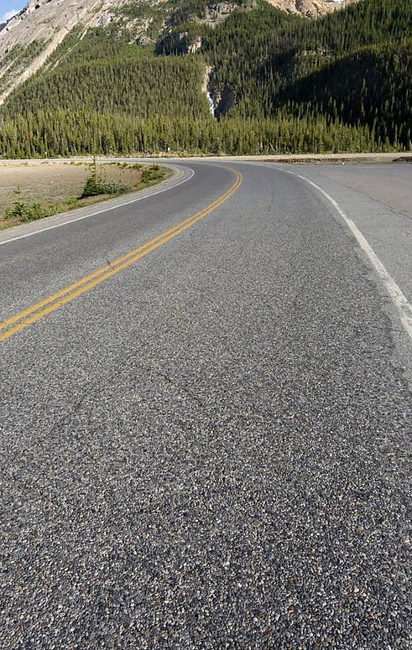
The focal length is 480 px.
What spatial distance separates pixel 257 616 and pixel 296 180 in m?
25.5

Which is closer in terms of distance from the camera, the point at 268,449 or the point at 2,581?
the point at 2,581

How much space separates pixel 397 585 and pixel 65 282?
607 centimetres

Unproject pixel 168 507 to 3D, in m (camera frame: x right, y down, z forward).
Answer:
(-0.22, 1.00, 2.70)

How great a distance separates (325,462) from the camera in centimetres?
310

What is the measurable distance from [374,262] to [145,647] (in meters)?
7.15

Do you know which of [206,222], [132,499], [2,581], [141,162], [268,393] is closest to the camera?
[2,581]

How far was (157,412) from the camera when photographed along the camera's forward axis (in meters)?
3.64

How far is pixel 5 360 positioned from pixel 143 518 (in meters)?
2.57

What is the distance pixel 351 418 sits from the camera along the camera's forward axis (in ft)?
11.8

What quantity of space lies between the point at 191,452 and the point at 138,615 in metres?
1.19

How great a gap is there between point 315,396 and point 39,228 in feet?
36.7

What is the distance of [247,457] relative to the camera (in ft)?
10.3

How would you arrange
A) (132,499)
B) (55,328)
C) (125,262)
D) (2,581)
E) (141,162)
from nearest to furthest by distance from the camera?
(2,581)
(132,499)
(55,328)
(125,262)
(141,162)

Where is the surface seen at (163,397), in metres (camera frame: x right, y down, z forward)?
(-0.36, 0.57, 3.85)

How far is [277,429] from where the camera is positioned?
3.43m

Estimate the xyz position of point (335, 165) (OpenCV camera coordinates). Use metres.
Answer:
(11.62, -14.78, 45.33)

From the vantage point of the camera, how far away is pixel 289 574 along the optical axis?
7.55 feet

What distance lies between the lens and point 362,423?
3537 mm

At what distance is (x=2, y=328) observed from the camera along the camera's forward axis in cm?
531

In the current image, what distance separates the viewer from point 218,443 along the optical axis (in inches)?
129

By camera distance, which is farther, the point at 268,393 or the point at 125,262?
the point at 125,262

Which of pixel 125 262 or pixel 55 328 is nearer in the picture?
pixel 55 328
